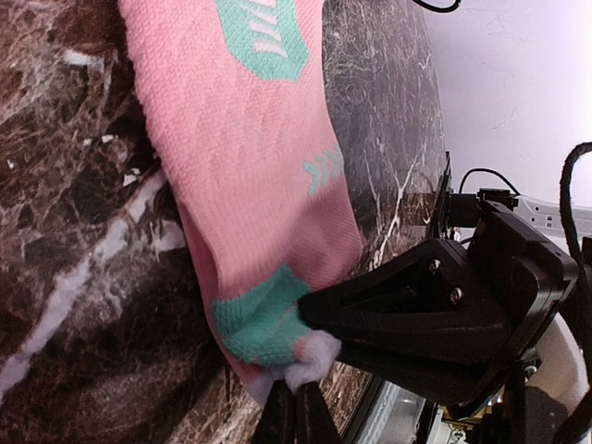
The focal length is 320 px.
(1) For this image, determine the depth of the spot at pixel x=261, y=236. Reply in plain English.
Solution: Maybe 10.3 cm.
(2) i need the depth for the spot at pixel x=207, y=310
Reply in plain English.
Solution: Around 9.5 cm.
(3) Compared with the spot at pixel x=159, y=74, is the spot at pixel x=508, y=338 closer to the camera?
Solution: no
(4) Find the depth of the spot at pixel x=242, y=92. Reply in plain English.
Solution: That's 9.1 cm.
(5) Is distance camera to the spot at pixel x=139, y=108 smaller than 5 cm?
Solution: no
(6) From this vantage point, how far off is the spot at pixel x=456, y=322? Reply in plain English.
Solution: Close to 9.5 cm.
